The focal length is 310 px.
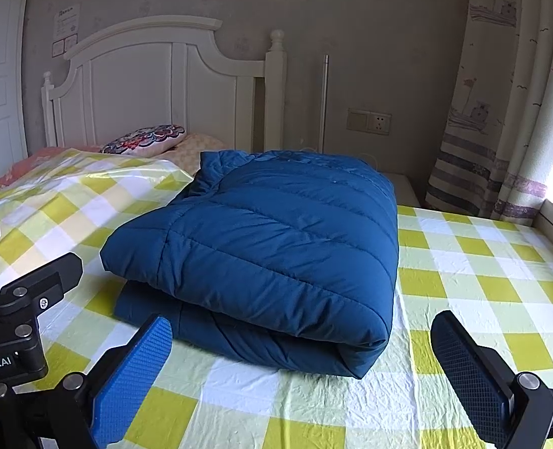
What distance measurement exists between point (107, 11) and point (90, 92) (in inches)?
18.36

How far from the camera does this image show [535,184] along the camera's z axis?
44.9 cm

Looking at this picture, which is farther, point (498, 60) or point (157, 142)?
point (157, 142)

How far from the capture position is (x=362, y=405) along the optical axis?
0.672 ft

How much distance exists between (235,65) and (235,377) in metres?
1.219

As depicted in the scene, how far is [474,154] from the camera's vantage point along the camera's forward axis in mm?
801

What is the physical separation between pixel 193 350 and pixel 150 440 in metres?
0.096

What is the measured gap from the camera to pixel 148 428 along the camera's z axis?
0.183 metres

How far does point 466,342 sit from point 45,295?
16.6 centimetres

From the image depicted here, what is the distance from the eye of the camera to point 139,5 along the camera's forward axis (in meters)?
1.148

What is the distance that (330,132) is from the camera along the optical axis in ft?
4.019

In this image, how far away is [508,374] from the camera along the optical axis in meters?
0.059

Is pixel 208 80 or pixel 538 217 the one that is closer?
pixel 538 217

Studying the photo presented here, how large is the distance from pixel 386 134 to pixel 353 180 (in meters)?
0.963

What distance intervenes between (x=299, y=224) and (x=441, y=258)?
260 millimetres

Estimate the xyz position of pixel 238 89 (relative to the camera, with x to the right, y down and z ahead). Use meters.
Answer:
(-0.165, -0.558, 1.201)

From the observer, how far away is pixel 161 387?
219 mm

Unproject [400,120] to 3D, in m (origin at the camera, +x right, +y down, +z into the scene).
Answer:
(0.494, -0.423, 1.136)

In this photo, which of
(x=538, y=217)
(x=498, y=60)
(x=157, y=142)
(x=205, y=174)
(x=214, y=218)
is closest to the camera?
(x=214, y=218)

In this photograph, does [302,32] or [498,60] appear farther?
[302,32]

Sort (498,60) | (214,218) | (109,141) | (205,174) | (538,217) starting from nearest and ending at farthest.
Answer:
1. (214,218)
2. (205,174)
3. (538,217)
4. (498,60)
5. (109,141)

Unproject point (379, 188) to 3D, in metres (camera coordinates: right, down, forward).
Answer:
(0.128, -0.045, 0.372)

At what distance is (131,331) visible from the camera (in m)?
0.271
